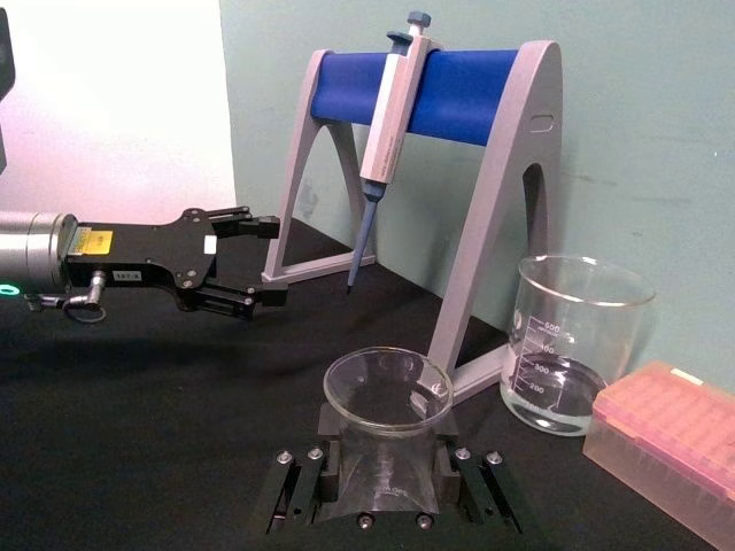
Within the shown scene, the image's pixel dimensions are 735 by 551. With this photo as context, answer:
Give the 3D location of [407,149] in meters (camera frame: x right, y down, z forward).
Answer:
(0.053, -0.158, 0.566)

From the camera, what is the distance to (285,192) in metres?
0.539

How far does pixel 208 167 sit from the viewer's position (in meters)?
1.029

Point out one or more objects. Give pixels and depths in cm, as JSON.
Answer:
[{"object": "flask", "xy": [386, 403], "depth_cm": 16.6}]

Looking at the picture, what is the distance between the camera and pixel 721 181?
12.08 inches

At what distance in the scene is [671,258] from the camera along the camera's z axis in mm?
342

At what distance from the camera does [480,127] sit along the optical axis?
0.333 m

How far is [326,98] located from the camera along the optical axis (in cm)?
48.8

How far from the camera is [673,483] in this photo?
0.278 meters

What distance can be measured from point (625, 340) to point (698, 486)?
0.095 m

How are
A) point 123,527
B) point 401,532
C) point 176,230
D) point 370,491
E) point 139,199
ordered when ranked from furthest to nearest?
1. point 139,199
2. point 176,230
3. point 123,527
4. point 370,491
5. point 401,532

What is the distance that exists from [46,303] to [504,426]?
36.8cm

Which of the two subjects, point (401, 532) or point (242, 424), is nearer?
point (401, 532)

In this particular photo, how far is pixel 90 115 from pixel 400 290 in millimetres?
732

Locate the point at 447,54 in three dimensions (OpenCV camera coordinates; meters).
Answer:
(0.066, -0.178, 0.362)

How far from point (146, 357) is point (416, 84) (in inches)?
13.42

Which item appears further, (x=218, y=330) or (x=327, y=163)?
(x=327, y=163)

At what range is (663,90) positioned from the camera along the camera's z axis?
1.061 feet
